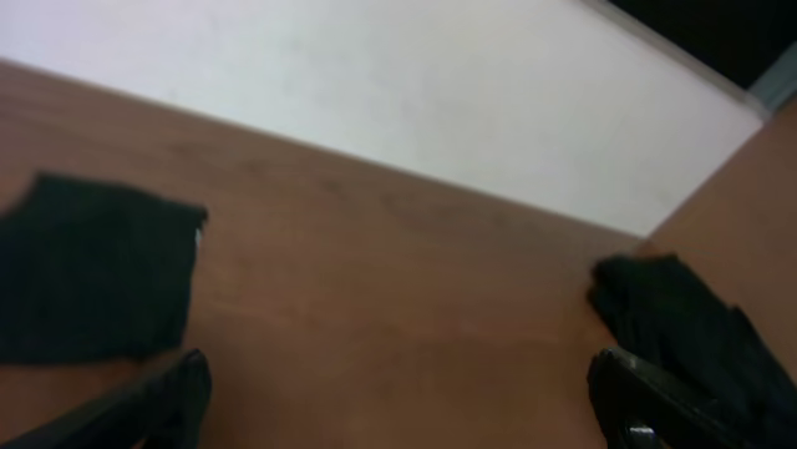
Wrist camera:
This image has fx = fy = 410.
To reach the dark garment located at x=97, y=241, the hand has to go left.
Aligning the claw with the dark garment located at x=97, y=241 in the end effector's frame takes 10.3 in left and 3.6 in down.
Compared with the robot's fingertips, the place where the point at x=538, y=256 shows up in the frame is higher.
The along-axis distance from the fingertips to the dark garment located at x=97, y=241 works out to 9.1 in.
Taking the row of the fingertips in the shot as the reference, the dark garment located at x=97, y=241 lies above it.
